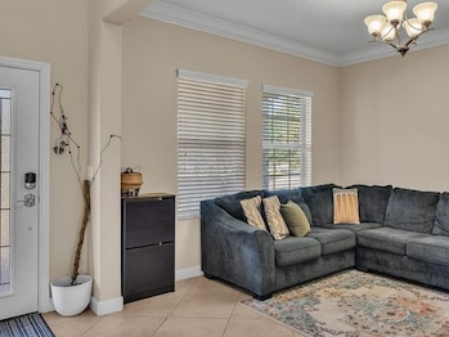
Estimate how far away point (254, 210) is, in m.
4.160
